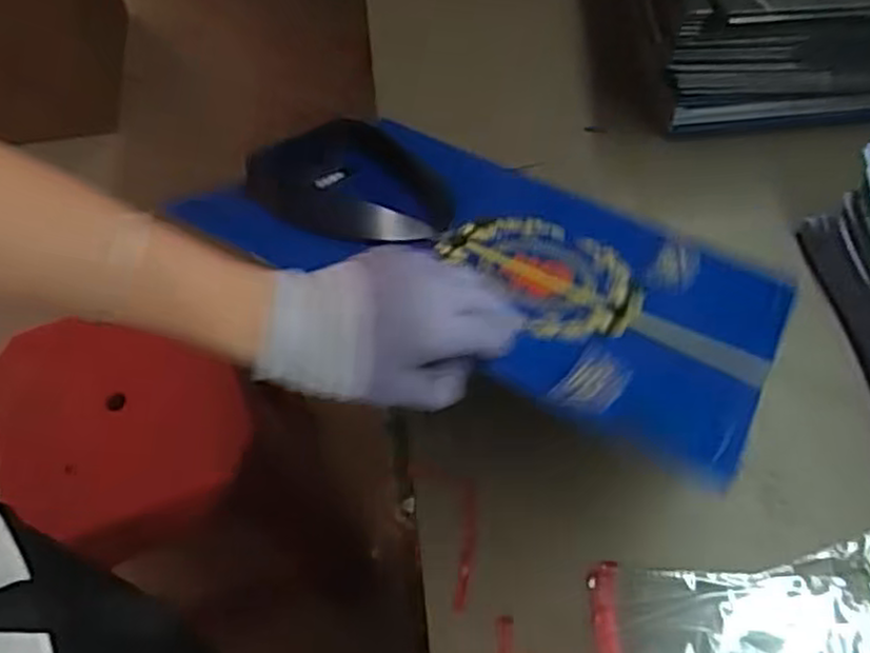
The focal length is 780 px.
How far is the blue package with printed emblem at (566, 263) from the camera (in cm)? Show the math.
Edge pixels: (180, 202), (739, 467)
Real size: about 45.4 cm
Size in the image = sqrt((739 - 180)^2 + (467 - 202)^2) = 619 px
Distance from the camera = focal length * real size / size in the image = 780 * 45.4 / 619 = 57.2 cm
